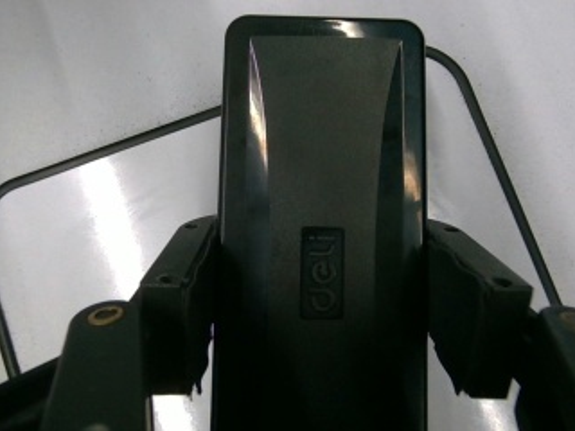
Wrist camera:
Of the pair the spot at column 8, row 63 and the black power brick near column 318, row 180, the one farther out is the spot at column 8, row 63.
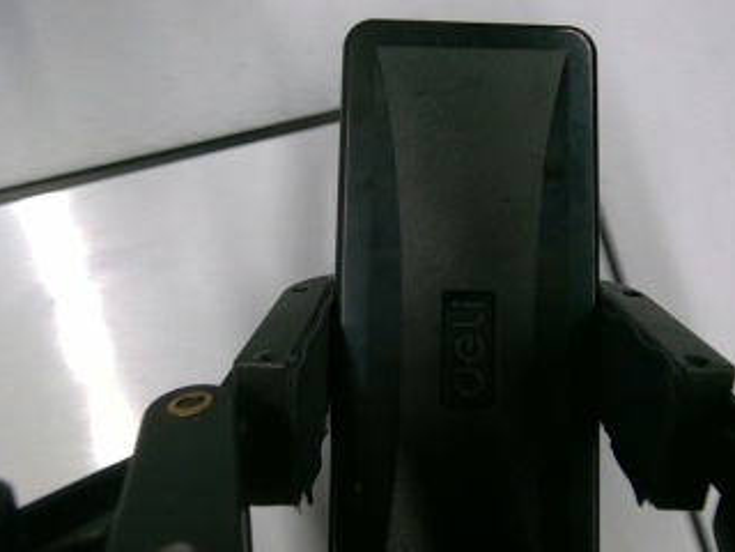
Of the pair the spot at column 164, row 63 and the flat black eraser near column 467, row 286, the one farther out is the spot at column 164, row 63.
